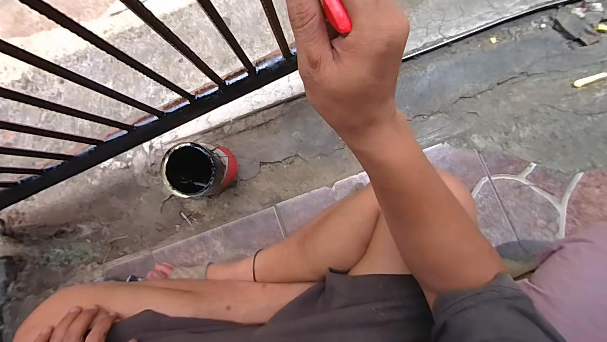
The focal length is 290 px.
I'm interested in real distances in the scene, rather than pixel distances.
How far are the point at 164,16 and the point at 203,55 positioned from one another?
0.199m

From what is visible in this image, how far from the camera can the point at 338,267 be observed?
402mm

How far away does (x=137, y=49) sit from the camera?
79.5 cm

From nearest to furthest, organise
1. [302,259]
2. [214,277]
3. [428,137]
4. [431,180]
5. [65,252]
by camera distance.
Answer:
[431,180] → [302,259] → [214,277] → [428,137] → [65,252]

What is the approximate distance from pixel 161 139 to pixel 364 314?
1.804 ft

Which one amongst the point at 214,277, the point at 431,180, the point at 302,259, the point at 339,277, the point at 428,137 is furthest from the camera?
the point at 428,137

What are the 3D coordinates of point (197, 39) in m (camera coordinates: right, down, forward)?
(-0.283, -0.350, 0.769)

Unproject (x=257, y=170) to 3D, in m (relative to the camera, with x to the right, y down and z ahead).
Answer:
(-0.101, -0.002, 0.633)

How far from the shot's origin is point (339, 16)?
168 mm

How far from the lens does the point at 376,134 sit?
215mm

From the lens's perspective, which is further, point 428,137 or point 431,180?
point 428,137

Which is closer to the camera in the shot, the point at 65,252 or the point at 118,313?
the point at 118,313

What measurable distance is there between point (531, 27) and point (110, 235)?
3.395 feet

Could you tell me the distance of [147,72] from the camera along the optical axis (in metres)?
0.395

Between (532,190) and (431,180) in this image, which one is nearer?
(431,180)

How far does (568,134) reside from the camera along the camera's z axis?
0.524m

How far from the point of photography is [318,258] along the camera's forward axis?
1.354ft

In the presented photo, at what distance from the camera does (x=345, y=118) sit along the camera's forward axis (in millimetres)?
199

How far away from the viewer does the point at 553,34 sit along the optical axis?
0.569 m

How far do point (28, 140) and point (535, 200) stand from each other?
1.196m

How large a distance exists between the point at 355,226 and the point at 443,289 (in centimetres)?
13.1

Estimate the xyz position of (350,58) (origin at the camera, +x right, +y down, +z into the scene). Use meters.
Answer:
(0.029, -0.069, 0.176)

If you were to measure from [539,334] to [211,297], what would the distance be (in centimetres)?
39.9
